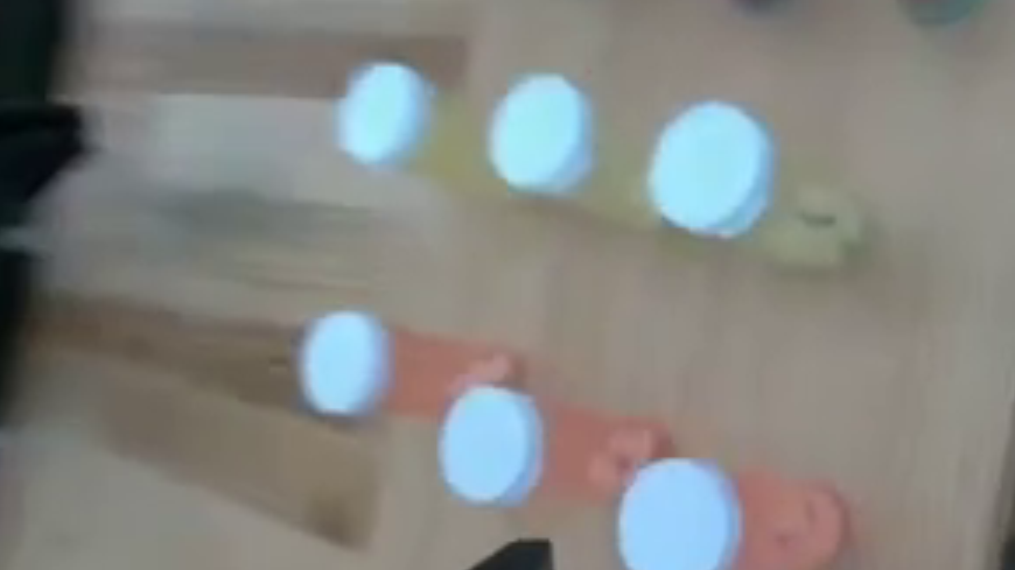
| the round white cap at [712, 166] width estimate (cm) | 2.6 |
